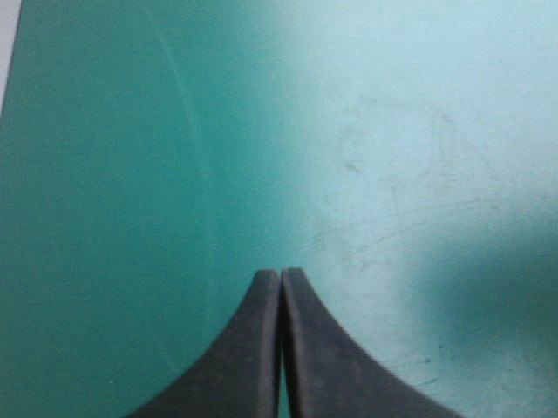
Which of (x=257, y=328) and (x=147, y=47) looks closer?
(x=257, y=328)

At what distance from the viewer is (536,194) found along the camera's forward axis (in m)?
0.34

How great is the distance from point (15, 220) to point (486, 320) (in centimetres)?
37.9

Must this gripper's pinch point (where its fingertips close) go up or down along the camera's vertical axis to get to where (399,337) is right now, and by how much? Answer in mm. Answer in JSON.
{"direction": "down", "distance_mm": 77}

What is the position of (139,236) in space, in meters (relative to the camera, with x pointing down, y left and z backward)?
(0.040, 0.110, -0.352)

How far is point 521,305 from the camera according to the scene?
0.31 meters

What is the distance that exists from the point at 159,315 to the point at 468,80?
1.040 feet

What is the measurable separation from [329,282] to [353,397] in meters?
0.27

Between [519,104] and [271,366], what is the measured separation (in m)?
0.36

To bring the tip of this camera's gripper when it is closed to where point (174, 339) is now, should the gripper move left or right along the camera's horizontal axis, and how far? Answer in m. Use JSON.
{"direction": "left", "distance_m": 0.077}

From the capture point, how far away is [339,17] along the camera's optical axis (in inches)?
15.60

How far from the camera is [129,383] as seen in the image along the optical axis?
1.046ft

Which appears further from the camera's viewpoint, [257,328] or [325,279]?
[325,279]

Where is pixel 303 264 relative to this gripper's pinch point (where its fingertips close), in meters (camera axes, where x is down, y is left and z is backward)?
(0.028, -0.020, -0.214)

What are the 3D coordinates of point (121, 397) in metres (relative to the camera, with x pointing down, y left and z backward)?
(0.153, 0.112, -0.316)

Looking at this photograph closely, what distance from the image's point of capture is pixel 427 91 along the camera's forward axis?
1.207 ft

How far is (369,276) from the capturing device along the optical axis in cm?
32.8

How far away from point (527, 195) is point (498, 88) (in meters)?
0.09

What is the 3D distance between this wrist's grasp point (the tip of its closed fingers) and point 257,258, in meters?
0.22

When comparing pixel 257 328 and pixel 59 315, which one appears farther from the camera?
pixel 59 315

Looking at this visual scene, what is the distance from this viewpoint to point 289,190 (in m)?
0.35

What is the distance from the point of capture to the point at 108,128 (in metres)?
0.38

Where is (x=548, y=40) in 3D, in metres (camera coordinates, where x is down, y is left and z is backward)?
(-0.126, -0.233, -0.371)

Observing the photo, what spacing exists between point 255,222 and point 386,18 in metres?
0.22

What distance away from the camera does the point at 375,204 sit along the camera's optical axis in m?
0.34
